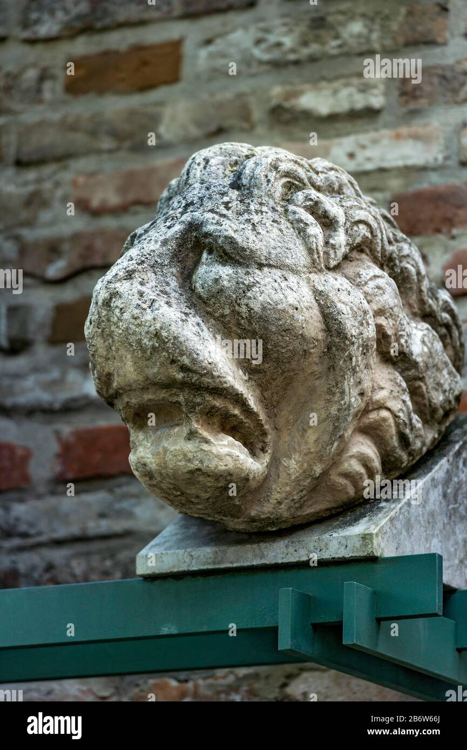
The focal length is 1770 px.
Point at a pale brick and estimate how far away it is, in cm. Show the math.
Location: (379, 149)
Endpoints: (284, 148), (442, 146)
Span in pixels = √((442 − 284)² + (148 − 146)²) = 158 px
Real span ≈ 24.6 cm
Distance from the camera = focal length × real span ÷ span in pixels = 1770 × 24.6 ÷ 158 = 275.6 cm
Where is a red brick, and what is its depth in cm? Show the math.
Location: (126, 69)
Endpoints: (65, 81), (180, 59)
Span in pixels = √((180 − 65)² + (81 − 59)²) = 117 px
Real span ≈ 19.6 cm
Distance from the camera = focal length × real span ÷ span in pixels = 1770 × 19.6 ÷ 117 = 296.5 cm
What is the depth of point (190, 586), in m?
2.092
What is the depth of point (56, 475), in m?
2.815
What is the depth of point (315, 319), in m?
1.990
